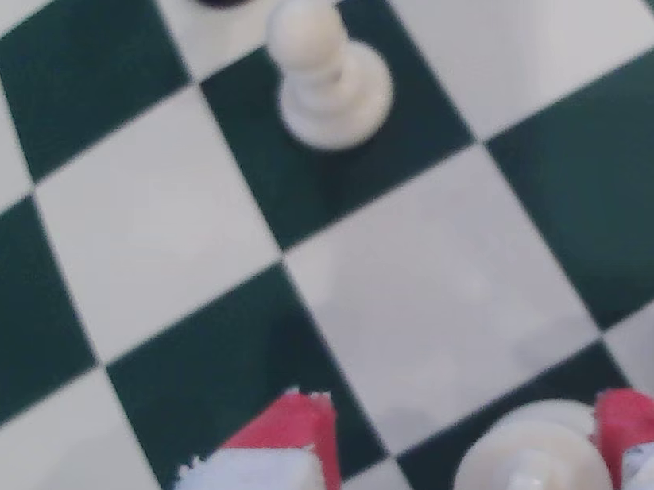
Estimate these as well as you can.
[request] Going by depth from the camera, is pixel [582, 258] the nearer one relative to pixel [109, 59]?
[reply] yes
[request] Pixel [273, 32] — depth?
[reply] about 12.2 centimetres
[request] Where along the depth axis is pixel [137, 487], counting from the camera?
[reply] about 13.4 centimetres
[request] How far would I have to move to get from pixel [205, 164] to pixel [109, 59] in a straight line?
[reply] about 2.8 centimetres
